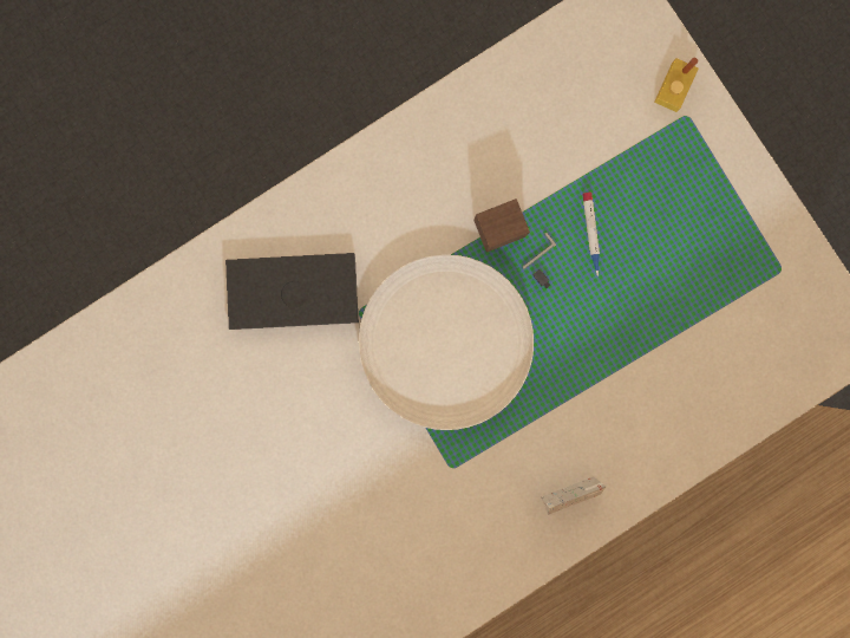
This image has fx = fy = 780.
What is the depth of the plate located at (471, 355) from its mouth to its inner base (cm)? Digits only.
2.0

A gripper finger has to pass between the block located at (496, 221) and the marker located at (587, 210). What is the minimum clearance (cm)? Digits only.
9.0

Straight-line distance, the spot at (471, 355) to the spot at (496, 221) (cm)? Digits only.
19.5

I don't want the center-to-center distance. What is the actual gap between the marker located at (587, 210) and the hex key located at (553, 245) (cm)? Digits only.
4.6

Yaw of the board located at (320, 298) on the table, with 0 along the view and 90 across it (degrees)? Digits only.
88

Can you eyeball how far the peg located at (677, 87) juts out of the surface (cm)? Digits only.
0.9

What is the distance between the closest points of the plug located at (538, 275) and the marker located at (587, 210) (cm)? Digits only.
6.8

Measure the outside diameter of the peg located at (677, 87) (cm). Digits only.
1.8

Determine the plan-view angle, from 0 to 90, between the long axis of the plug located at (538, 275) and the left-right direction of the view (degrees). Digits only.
51

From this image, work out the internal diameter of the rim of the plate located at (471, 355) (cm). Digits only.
24.6

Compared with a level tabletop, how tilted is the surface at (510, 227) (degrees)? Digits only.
0

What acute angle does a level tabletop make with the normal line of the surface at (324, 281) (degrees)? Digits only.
90

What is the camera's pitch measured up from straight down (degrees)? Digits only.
2

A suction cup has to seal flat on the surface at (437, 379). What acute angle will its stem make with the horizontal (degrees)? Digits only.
90

